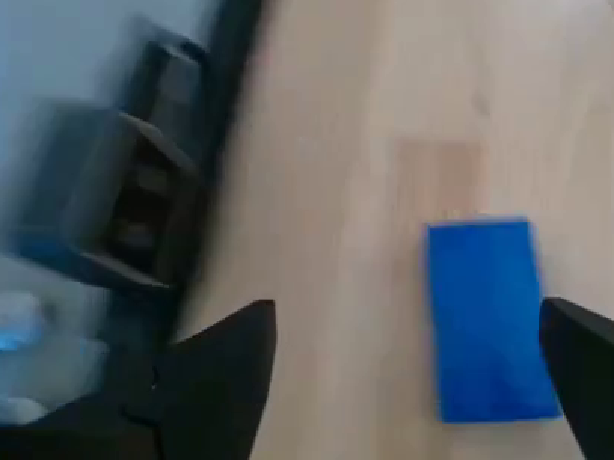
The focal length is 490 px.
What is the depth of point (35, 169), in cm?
13.4
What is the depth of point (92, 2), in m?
0.231
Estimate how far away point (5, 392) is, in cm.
16.9
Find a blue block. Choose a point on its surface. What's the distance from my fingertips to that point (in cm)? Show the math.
Where the fingertips would meet: pixel (415, 321), depth: about 10.9 cm
Blue block: pixel (492, 318), depth: about 15.3 cm
Ahead = object depth - fingertip depth = 15.3 - 10.9 = 4.4 cm
Right of the fingertips: about 2.8 cm
Down from the fingertips: about 0.7 cm
Distance = sqrt(ahead^2 + right^2 + down^2) = sqrt(4.4^2 + 2.8^2 + 0.7^2) = 5.3 cm
